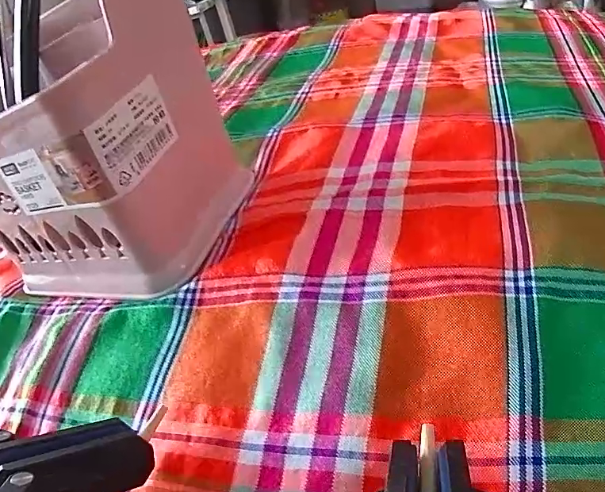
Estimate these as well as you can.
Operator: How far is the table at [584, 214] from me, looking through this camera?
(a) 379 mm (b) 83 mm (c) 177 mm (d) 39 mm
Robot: (c)
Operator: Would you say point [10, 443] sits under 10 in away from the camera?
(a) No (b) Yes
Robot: (b)
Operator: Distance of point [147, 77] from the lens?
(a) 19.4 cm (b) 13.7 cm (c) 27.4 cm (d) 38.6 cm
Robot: (a)
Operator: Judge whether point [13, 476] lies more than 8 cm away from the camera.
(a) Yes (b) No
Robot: (a)
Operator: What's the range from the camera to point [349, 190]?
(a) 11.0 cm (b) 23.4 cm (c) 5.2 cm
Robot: (b)
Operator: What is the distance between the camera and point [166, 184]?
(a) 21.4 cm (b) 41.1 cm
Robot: (a)
